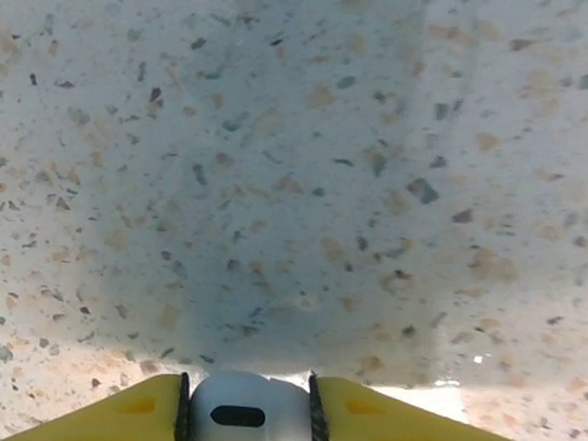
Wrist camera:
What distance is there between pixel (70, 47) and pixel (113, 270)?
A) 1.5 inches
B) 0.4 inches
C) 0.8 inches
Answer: A
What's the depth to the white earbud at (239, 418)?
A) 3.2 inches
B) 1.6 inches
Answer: A
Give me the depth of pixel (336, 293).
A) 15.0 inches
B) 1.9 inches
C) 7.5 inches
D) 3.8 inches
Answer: D
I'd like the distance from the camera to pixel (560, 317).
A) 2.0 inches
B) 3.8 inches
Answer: B
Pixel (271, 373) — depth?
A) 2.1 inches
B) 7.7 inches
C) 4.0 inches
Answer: C
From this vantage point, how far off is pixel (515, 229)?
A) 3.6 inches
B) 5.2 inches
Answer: A
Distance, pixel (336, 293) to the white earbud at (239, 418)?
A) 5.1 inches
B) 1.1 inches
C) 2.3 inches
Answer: B
